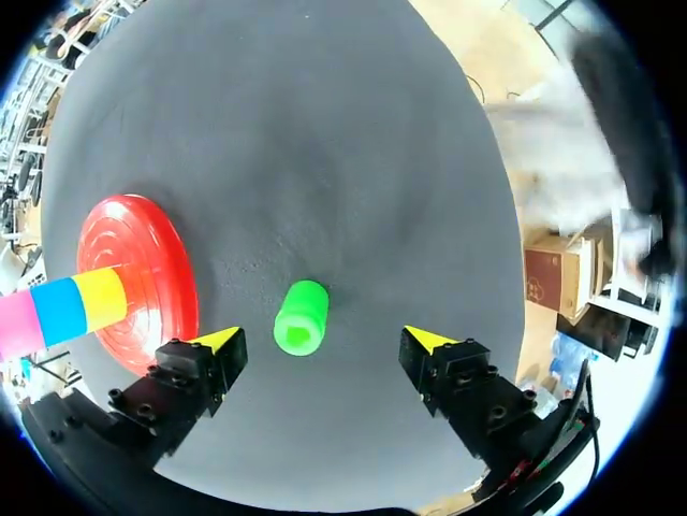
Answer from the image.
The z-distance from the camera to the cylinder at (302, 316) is 9.9 cm.
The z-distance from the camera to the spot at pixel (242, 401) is 15.9 cm.
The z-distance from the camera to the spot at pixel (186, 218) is 14.4 cm.
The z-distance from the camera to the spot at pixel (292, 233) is 14.4 cm.
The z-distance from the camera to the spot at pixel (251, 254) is 14.6 cm.
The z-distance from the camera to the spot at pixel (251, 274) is 14.7 cm.
